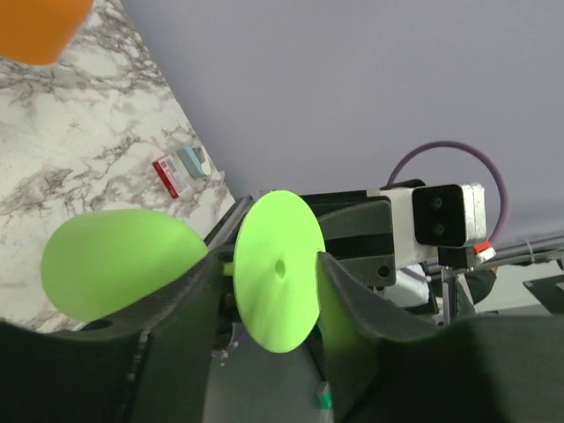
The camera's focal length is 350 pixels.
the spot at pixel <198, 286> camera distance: 10.7 cm.
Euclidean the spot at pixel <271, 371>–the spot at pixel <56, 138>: 55.0 cm.
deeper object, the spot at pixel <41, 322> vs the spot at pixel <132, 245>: The spot at pixel <41, 322>.
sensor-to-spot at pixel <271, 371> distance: 68.9 cm.
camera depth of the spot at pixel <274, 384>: 68.3 cm.
